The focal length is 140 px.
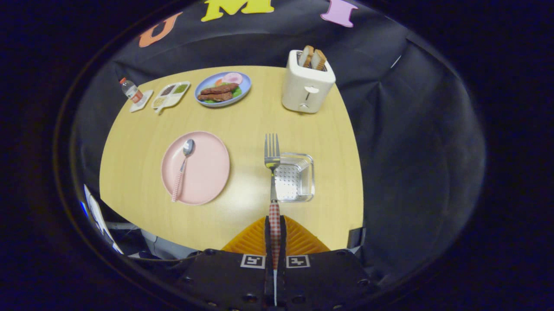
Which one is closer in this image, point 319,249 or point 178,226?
point 319,249

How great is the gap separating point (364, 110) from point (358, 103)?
2.83 inches

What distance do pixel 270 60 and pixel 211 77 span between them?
0.337m

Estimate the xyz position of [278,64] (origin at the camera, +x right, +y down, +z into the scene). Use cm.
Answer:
(-1.5, -57.2, 56.5)

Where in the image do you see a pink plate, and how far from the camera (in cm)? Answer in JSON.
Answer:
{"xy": [212, 172], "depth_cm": 31.4}

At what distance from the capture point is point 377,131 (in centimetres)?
69.7

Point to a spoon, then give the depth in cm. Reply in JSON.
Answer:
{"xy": [183, 169], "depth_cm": 30.2}

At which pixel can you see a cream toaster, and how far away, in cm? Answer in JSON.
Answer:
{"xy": [305, 86], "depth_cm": 30.0}

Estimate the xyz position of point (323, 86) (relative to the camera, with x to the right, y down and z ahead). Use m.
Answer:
(0.106, -0.210, 0.291)

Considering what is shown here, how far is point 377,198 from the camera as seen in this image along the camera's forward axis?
617 millimetres

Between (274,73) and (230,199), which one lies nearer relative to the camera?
(230,199)

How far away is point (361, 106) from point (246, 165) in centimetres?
89.3

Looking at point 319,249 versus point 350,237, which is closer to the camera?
point 319,249

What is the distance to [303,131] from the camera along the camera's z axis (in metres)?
0.403

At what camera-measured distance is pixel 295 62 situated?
280mm

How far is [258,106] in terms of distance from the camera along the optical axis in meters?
0.409

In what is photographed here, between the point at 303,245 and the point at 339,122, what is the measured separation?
46.0 centimetres

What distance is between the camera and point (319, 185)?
0.347 metres

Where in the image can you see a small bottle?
(131,90)

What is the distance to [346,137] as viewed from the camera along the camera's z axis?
0.422 m

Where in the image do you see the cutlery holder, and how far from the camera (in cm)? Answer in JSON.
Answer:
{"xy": [303, 176], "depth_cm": 33.5}

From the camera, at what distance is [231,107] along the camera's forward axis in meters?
0.395

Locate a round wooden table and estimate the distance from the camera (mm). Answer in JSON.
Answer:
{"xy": [242, 117], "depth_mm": 389}
